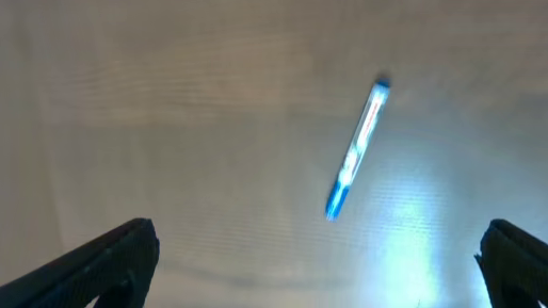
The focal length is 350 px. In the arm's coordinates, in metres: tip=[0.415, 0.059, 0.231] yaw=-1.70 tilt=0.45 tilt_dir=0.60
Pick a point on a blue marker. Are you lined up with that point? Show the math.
Blue marker: at (376, 101)
Going straight down, the gripper lands at: (393, 123)
Gap right in the image ~ -0.016 m
Gap up in the image ~ 0.020 m
Image right, in the arm's axes = (cos(yaw), sin(yaw)) = (cos(-1.70), sin(-1.70)) = (-0.129, -0.992)
Image up, in the arm's axes = (-sin(yaw), cos(yaw)) = (0.992, -0.129)
Move = gap right * image right + gap up * image up = -0.016 * (-0.129, -0.992) + 0.020 * (0.992, -0.129) = (0.022, 0.013) m
Goal = tip + move = (0.415, 0.059) + (0.022, 0.013) = (0.437, 0.072) m
Distance to move = sqrt(0.022**2 + 0.013**2) = 0.026 m
Lined up (within 0.02 m)? 0.026 >= 0.02, so no
